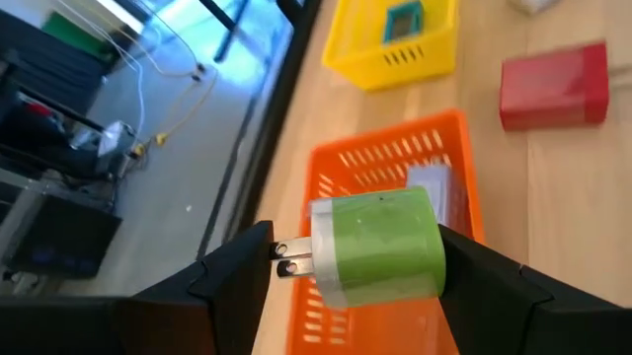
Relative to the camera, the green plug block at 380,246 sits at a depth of 8 cm.
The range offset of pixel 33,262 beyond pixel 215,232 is 32 cm.
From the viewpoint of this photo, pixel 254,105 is 205 cm away.
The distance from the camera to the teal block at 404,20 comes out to 32 cm.
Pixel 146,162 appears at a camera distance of 260 cm.
